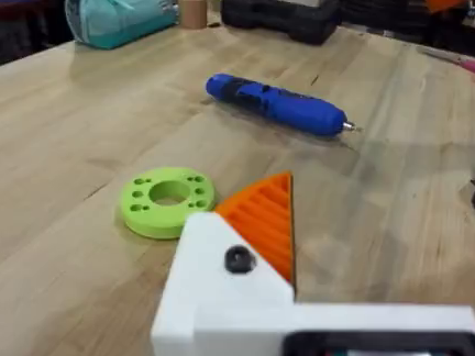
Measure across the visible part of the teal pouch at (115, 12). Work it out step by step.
Actual size ≈ 20.3 cm
Edge pixels: (68, 22), (170, 1)
Apparent size = √((170 - 68)² + (22 - 1)²) = 104 px
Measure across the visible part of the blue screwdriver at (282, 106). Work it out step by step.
Actual size ≈ 4.4 cm
Edge pixels: (279, 120), (287, 90)
Apparent size = √((287 - 279)² + (120 - 90)²) = 31 px
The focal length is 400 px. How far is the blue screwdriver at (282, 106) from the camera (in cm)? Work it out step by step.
Depth = focal length · actual size / apparent size = 400 · 4.4 / 31 = 56.8 cm
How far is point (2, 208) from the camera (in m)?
0.375
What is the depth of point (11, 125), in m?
0.483
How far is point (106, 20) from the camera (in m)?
0.690
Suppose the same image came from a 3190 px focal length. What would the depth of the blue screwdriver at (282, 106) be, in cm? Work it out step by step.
Depth = focal length · actual size / apparent size = 3190 · 4.4 / 31 = 452.8 cm
